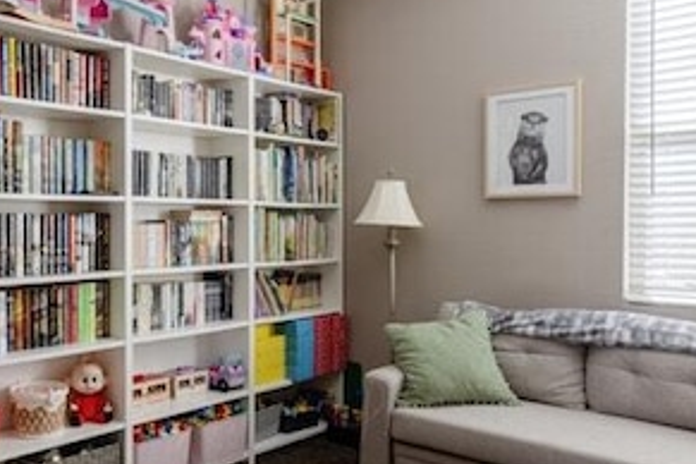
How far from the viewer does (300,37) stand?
404 cm

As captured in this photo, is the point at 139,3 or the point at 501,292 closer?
the point at 139,3

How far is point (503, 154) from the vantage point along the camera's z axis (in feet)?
12.1

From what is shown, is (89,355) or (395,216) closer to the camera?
(89,355)

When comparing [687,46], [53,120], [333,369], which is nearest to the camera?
[53,120]

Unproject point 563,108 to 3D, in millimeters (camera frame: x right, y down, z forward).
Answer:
(940, -555, 3537)

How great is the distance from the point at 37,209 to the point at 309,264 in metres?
1.63

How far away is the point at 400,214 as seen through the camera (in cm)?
369

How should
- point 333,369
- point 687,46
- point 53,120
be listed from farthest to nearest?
point 333,369
point 687,46
point 53,120

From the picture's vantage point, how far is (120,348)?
2839 mm

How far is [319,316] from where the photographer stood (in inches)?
156

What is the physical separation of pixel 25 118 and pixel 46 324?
85 centimetres

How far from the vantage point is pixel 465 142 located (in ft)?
12.5

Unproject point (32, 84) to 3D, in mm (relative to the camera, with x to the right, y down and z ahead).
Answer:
(-1206, -566, 2545)

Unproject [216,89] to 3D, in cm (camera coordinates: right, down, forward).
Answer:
(-67, -71, 351)

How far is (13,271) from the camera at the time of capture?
8.05 ft

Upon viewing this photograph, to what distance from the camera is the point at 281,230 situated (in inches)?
149

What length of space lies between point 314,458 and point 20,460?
1.57 m

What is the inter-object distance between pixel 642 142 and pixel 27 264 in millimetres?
2660

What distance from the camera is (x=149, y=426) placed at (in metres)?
3.04

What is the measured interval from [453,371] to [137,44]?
1977mm

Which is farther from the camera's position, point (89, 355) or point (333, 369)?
point (333, 369)

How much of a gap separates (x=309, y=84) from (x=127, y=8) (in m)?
1.25
